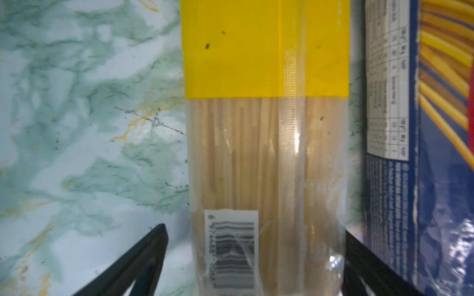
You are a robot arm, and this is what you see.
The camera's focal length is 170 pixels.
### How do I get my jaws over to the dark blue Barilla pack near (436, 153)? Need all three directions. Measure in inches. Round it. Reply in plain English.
Approximately 4 inches to the right, 2 inches up and 0 inches forward.

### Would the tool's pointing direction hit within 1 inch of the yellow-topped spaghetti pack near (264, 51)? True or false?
false

